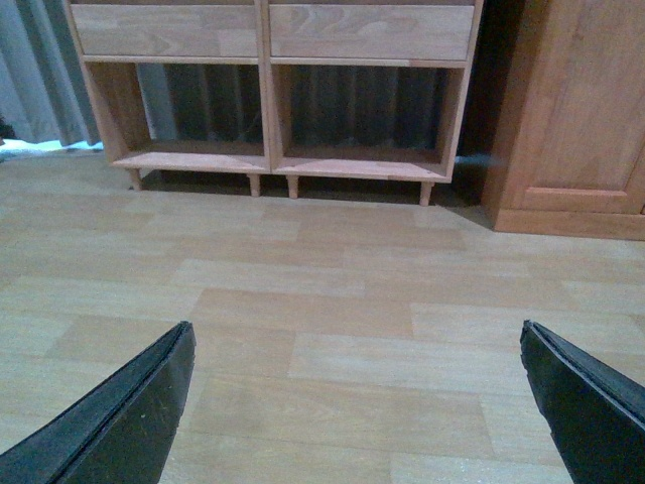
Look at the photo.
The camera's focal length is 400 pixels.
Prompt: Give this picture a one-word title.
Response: Woodwork

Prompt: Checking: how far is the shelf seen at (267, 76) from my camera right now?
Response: About 1178 mm.

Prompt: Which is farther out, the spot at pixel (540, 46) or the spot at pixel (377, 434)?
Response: The spot at pixel (540, 46).

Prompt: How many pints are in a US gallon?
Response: Eight pints

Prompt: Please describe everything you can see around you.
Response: I'm looking across a pale floor with a wood-plank pattern, with two dark gripper fingers at the lower left and right edges of my view. At the back are light wooden units with drawers, open compartments and short legs, in front of a bluish-grey curtain. A darker orange-brown wooden cabinet stands on the right.

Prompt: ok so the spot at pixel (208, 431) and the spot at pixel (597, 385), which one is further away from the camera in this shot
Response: The spot at pixel (208, 431).

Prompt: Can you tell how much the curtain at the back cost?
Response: No, I can't tell its price from the photo.

